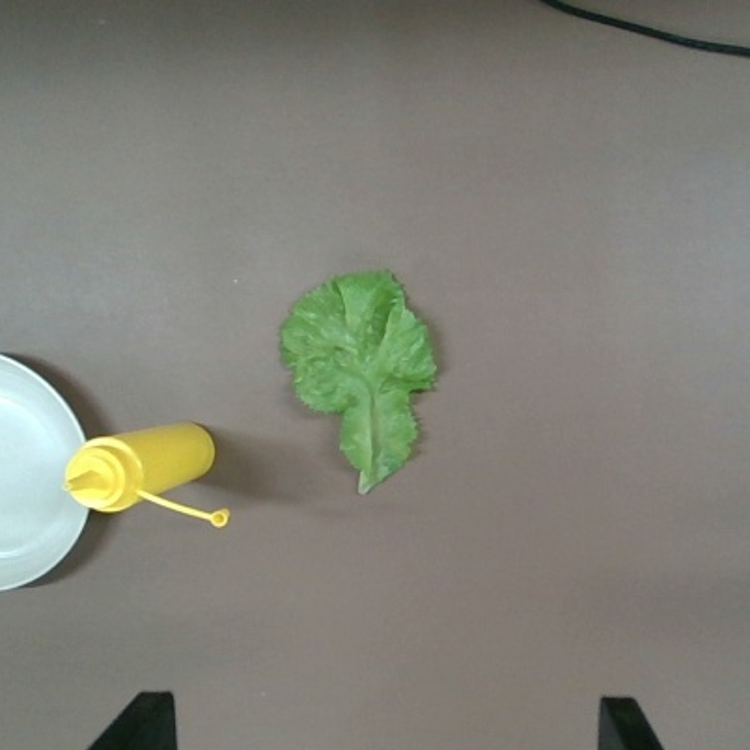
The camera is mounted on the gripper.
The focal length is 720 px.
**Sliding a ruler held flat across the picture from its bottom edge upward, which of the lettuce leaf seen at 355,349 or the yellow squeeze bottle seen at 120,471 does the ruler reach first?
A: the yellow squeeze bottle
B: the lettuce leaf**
A: the yellow squeeze bottle

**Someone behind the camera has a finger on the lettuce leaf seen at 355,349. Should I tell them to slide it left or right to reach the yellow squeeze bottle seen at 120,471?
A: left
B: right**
A: left

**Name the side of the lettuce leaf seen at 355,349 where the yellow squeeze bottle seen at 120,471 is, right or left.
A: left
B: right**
A: left

